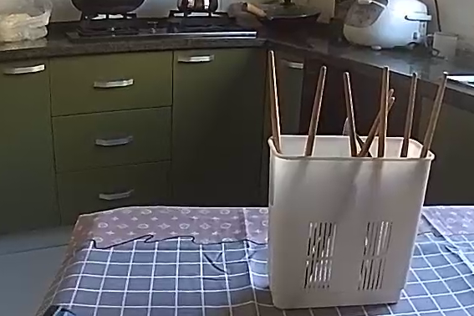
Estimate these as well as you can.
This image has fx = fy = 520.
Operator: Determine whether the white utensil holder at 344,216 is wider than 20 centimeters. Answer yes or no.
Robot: no
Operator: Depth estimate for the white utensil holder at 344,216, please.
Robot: 453 millimeters
